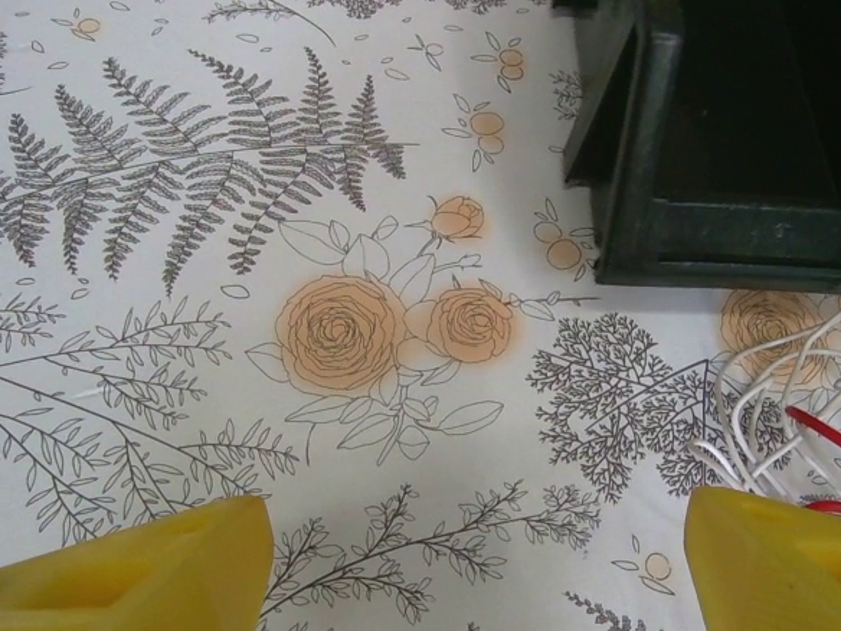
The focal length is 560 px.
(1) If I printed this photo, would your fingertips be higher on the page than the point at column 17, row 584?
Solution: yes
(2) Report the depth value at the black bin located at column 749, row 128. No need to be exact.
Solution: 22 cm
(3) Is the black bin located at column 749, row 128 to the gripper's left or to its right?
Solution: right
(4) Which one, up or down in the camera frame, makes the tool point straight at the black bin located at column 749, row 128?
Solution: up
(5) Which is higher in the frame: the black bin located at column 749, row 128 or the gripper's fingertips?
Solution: the black bin located at column 749, row 128
